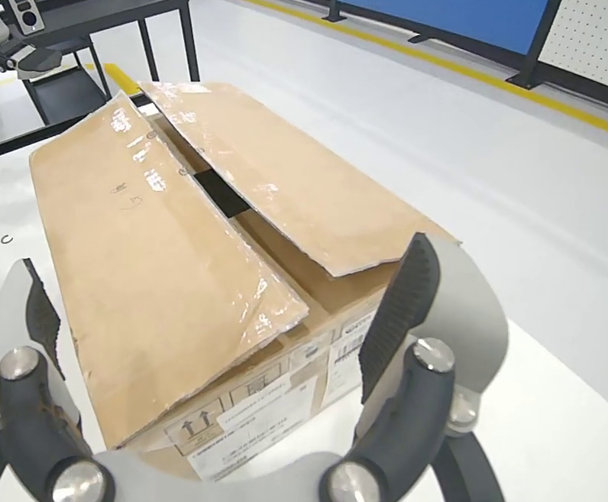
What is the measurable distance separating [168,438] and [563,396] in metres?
0.34

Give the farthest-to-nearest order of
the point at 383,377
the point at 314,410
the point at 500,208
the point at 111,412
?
the point at 500,208
the point at 314,410
the point at 111,412
the point at 383,377

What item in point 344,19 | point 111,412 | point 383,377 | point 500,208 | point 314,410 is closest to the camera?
point 383,377

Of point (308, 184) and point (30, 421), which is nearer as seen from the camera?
point (30, 421)

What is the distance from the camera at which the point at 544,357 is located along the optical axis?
1.245ft

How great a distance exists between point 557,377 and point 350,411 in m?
0.19

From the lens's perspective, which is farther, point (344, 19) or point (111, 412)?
point (344, 19)

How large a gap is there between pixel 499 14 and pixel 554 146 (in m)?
0.88

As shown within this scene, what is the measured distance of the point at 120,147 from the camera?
0.944 feet

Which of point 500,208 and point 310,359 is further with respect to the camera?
point 500,208

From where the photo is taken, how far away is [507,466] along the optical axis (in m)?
0.32

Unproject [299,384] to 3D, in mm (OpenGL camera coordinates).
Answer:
(-5, -89, -250)

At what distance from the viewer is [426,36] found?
239.9 cm

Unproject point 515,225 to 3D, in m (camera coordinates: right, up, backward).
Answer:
(0.715, 0.079, -1.386)

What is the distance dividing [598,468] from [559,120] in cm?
194.8

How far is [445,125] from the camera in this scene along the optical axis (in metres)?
1.78

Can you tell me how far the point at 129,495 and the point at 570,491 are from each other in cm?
37.0

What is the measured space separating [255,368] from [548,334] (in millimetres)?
1156

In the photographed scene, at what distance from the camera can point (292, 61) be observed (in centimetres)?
222.7

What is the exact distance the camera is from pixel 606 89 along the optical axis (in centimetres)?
189.1

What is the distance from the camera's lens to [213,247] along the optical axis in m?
0.23

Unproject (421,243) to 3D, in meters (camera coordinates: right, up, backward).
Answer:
(0.028, 0.001, -0.099)

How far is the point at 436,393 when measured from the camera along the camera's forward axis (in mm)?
74
